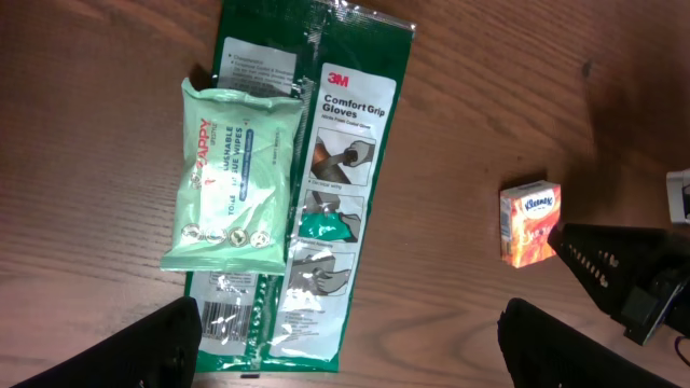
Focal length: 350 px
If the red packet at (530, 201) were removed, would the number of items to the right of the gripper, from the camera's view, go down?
yes
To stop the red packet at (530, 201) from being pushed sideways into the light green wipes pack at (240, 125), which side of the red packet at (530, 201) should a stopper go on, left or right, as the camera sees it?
left
